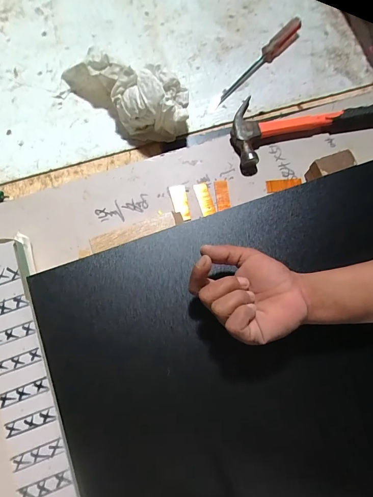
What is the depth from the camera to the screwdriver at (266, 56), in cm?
51.1
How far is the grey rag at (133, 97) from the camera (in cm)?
43.6
